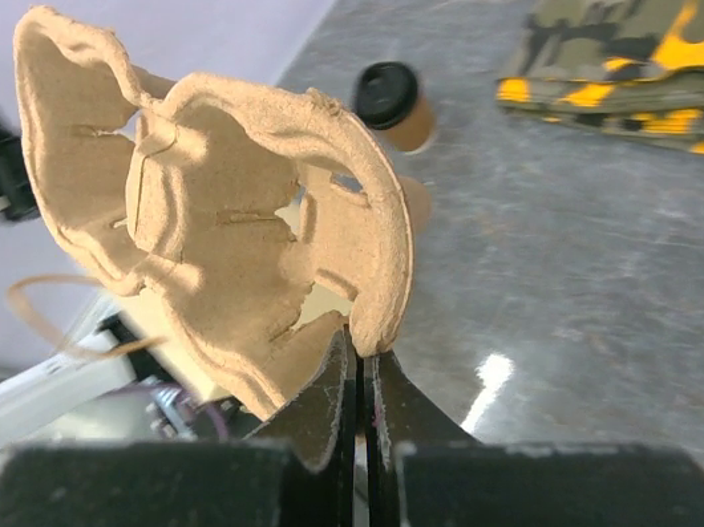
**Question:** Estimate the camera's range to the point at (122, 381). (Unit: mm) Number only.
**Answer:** 625

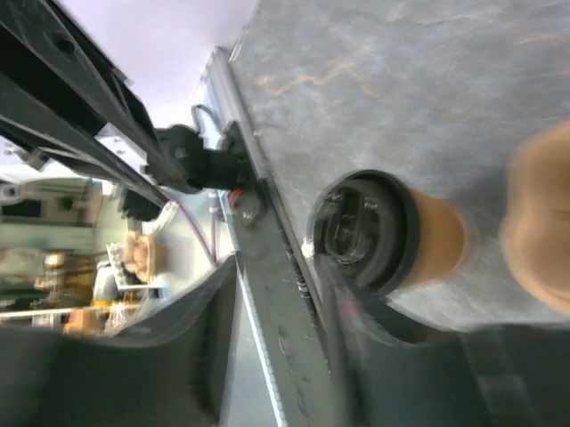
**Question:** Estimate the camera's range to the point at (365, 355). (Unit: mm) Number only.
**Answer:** 62

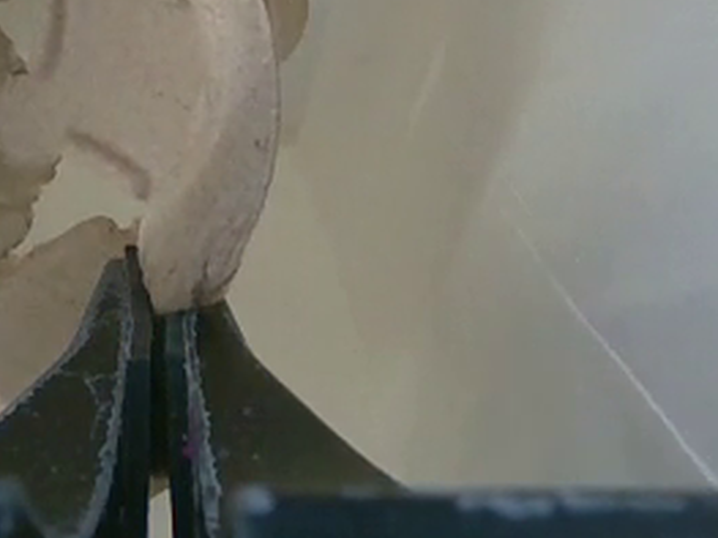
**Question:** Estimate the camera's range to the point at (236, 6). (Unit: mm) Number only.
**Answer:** 110

